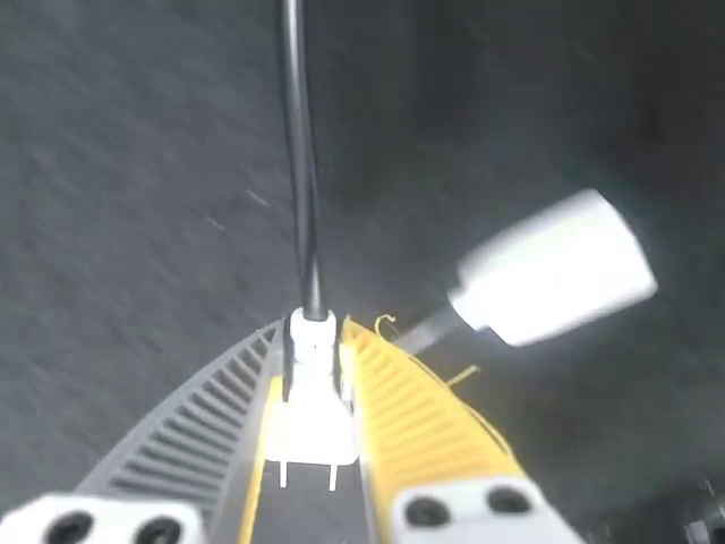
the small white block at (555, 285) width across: 5.9 cm
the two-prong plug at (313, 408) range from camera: 12.7 cm
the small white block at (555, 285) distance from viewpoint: 15.5 cm
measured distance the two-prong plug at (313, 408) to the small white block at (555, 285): 8.2 cm
